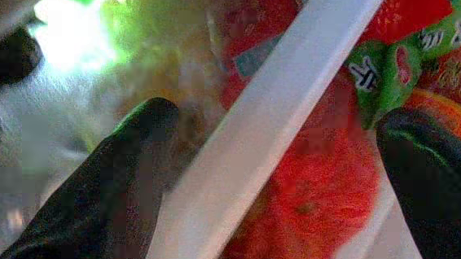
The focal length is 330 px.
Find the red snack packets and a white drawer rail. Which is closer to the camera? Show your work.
Red snack packets: pixel (322, 192), depth ≈ 21.6 cm
White drawer rail: pixel (297, 77), depth ≈ 12.7 cm
Compare the depths: 12.7 < 21.6
Answer: white drawer rail
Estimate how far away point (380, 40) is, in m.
0.212
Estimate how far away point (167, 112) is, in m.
0.097
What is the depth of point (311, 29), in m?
0.136
